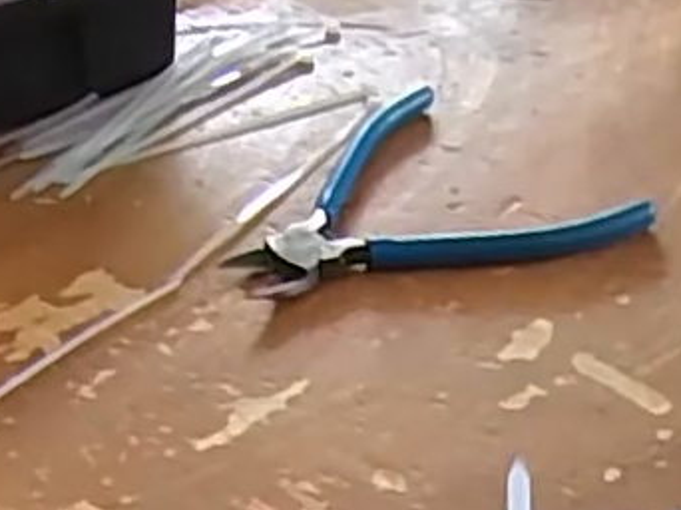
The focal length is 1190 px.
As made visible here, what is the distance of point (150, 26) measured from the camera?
1.674 ft

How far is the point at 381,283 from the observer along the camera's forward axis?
0.415 meters

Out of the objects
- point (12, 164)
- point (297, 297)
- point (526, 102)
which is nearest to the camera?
point (297, 297)

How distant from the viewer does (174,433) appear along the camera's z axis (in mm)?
356

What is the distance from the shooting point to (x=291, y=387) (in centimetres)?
37.4

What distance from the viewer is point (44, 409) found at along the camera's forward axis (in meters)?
0.364

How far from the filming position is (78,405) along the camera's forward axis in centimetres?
36.6

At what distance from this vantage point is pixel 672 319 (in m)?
0.404

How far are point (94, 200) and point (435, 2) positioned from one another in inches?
9.16

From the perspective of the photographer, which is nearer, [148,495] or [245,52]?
[148,495]

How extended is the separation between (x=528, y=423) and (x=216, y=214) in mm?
149

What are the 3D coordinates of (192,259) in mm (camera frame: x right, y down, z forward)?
(-53, 2, 427)

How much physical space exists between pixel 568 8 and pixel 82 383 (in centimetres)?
34.0

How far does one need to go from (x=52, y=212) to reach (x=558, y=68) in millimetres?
242

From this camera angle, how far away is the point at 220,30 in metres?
0.570

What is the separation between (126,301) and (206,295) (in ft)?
0.090

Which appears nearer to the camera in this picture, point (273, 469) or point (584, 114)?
point (273, 469)

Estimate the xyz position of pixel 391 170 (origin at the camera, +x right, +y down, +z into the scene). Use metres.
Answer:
(0.020, -0.034, 0.479)

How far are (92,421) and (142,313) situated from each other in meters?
0.052

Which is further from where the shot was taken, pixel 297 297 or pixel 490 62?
pixel 490 62

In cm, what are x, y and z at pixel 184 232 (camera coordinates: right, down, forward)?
(-5.8, -0.8, 44.2)

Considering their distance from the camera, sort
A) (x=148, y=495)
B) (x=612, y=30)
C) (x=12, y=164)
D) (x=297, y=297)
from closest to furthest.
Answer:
(x=148, y=495)
(x=297, y=297)
(x=12, y=164)
(x=612, y=30)

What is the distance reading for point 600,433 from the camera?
0.361m
